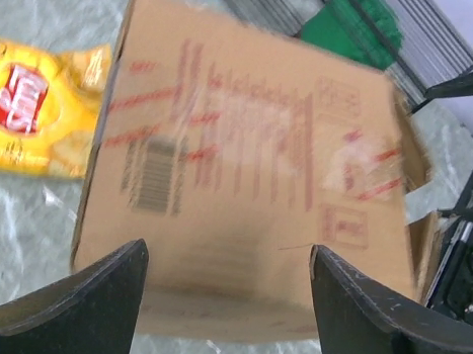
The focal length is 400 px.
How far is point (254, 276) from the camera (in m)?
0.192
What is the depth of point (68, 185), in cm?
43.4
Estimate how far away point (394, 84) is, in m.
0.283
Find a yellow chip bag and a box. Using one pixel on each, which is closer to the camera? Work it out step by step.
Yellow chip bag: pixel (6, 105), depth ≈ 40.7 cm
Box: pixel (249, 147), depth ≈ 21.5 cm
Compare the depths: 21.5 < 40.7
Closer to the camera: box
